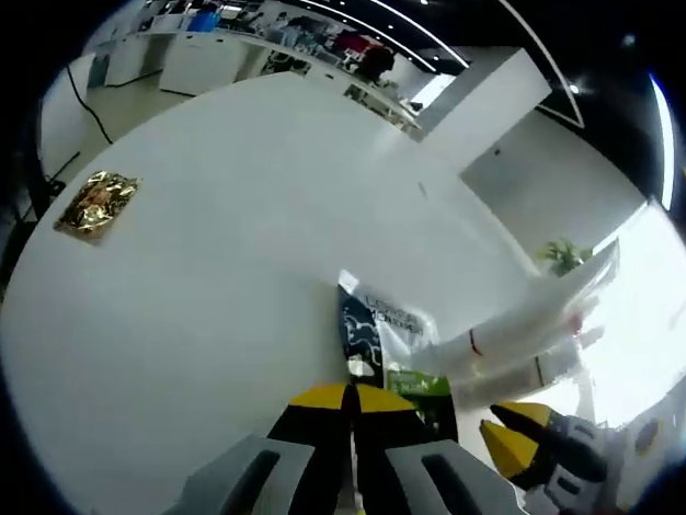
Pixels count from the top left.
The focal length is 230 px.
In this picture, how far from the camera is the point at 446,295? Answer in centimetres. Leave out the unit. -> 25.1
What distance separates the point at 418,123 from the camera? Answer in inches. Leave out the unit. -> 94.8
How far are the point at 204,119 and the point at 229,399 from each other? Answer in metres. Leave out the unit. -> 0.293
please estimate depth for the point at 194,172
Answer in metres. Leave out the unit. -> 0.160
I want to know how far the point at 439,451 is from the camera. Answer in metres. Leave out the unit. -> 0.044
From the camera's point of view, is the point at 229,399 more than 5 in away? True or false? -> False
